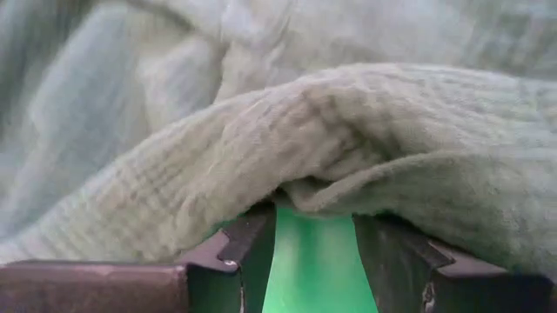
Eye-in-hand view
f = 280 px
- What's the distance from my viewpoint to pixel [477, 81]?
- 8.2cm.
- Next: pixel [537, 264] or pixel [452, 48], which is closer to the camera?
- Pixel [537, 264].
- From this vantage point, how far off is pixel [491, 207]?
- 6.6cm.
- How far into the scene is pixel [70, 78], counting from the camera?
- 17.1cm.
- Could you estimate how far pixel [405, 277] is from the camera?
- 6.7cm.
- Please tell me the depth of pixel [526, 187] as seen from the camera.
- 6.6cm.
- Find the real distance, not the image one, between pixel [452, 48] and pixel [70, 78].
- 20.6cm.
